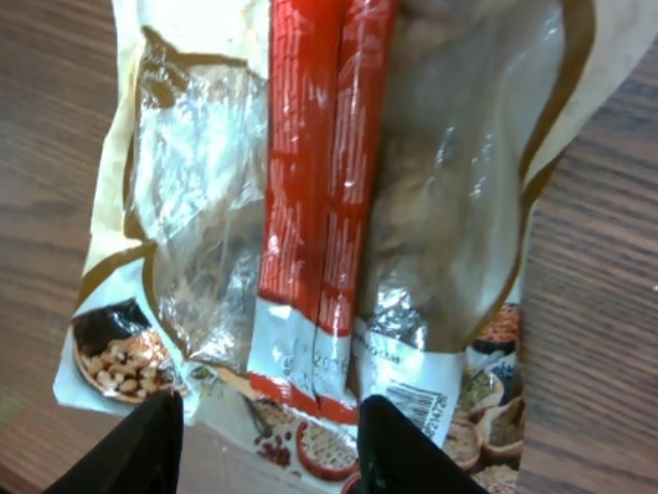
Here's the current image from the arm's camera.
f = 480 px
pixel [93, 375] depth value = 15 centimeters
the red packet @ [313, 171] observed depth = 11 centimeters
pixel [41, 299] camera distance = 20 centimeters
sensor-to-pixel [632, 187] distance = 12 centimeters
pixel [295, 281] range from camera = 12 centimeters
